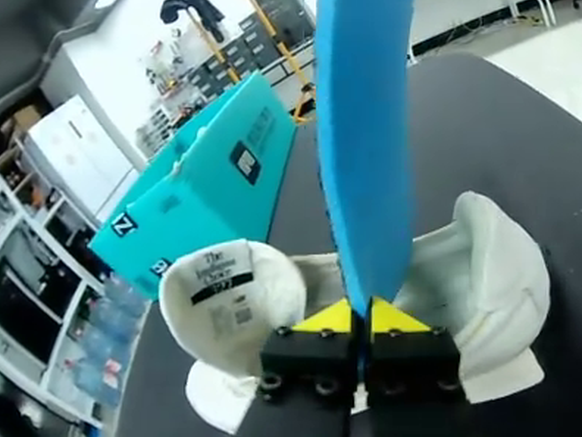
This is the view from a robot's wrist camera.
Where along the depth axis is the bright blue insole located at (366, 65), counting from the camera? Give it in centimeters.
7.9 cm

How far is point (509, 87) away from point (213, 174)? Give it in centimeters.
41.1 cm

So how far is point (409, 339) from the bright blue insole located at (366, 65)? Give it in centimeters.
8.0 cm

